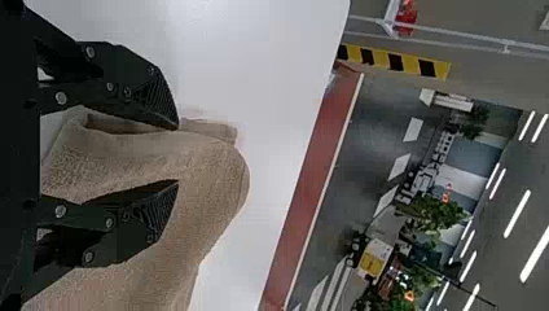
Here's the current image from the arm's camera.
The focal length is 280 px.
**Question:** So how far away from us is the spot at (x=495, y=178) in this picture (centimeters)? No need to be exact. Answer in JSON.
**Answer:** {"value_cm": 1103}

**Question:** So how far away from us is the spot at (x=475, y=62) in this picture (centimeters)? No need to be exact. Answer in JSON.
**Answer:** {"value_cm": 151}

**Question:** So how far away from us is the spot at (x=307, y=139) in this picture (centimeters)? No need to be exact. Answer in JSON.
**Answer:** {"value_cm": 43}

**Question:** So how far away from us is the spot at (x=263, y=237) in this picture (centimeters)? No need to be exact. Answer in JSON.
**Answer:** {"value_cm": 44}

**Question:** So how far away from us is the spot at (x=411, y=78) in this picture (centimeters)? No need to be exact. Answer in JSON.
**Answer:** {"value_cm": 195}

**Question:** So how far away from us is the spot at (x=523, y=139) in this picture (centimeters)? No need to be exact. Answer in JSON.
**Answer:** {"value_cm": 936}

